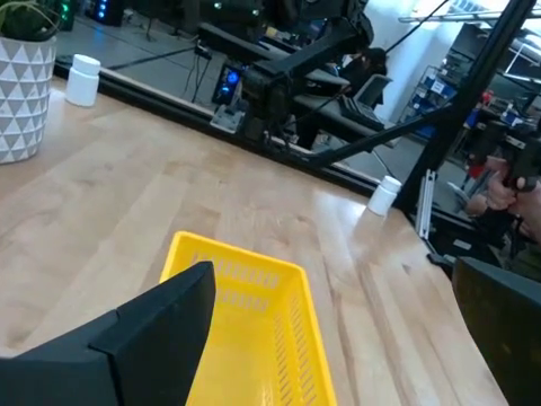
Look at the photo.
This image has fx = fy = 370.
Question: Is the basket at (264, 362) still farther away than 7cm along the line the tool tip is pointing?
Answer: yes

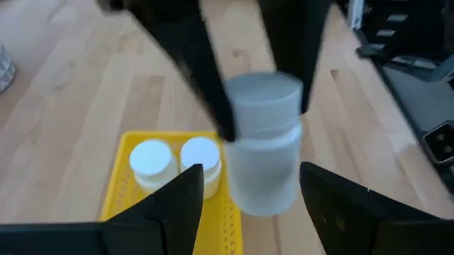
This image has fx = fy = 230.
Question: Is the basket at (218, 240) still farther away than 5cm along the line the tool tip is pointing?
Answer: yes

